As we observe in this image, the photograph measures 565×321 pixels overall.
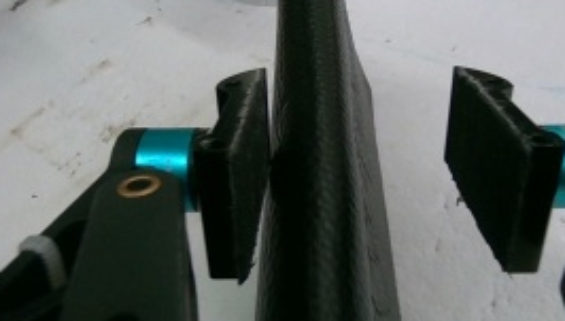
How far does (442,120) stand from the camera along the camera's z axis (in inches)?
8.30

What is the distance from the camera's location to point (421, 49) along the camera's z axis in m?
0.246

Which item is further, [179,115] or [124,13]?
[124,13]

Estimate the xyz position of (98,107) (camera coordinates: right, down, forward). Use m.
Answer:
(-0.112, -0.033, 0.292)

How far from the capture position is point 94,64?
1.074 ft

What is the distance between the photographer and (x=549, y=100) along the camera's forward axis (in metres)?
0.200

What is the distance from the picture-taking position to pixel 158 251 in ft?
0.207

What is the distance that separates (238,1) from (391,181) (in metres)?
0.198

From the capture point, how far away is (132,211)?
0.231 ft

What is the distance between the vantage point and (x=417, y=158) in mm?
202

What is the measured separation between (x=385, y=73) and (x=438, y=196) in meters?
0.083

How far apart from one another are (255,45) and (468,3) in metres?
0.132

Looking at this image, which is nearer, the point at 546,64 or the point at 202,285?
the point at 202,285

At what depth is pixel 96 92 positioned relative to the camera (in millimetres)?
303

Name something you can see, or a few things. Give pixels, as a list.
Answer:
- case [323, 141]

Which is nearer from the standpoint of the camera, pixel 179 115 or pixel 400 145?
pixel 400 145

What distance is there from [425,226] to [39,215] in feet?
0.625

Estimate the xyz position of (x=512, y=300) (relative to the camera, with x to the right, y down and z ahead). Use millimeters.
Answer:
(79, 48, 154)
